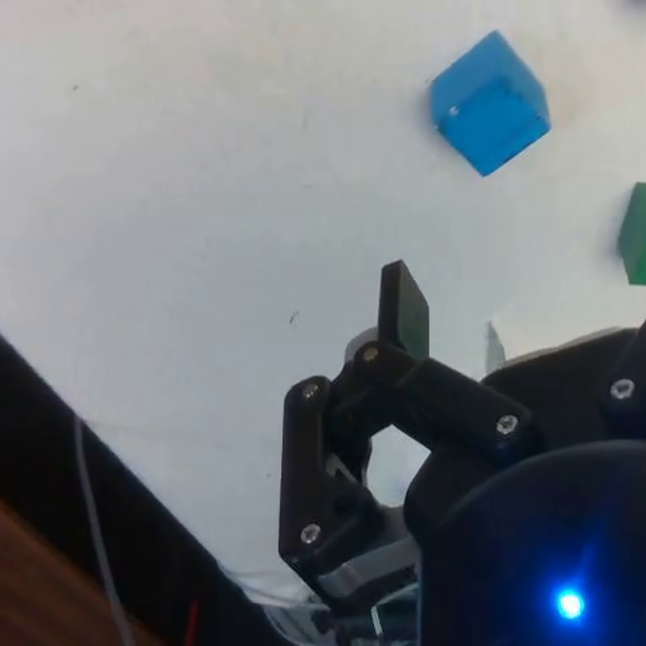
Question: What's the actual width across the blue block in centimetres? Round it. Answer in JSON.
Answer: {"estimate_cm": 6}

